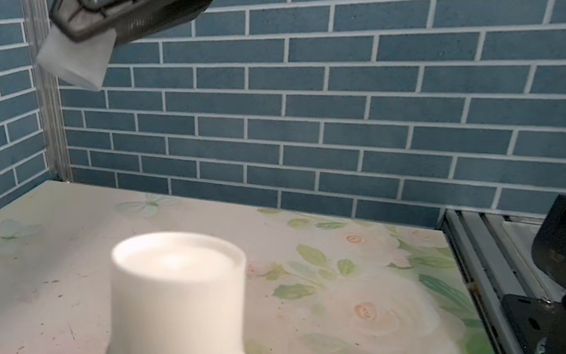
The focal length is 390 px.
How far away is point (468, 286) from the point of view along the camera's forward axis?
560mm

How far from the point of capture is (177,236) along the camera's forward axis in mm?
72

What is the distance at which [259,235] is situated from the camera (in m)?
0.595

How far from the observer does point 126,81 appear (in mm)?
693

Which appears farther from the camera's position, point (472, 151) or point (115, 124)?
point (115, 124)

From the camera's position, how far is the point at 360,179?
2.338 ft

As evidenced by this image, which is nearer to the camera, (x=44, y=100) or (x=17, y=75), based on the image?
(x=17, y=75)

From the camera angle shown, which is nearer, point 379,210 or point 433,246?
point 433,246

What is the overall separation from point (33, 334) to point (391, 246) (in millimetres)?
471

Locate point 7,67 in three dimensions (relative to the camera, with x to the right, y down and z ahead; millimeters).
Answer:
(-493, -187, 609)

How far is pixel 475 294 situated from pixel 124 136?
59.4 centimetres

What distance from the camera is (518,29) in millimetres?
621

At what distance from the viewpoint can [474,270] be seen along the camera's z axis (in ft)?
1.859

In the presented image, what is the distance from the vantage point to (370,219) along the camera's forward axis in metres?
0.736

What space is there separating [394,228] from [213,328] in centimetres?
61.3

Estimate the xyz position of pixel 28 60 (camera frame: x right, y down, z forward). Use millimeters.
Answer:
(-484, -212, 658)

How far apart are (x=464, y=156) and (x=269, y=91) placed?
0.980ft

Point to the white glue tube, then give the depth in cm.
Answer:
(177, 330), 5.8 cm
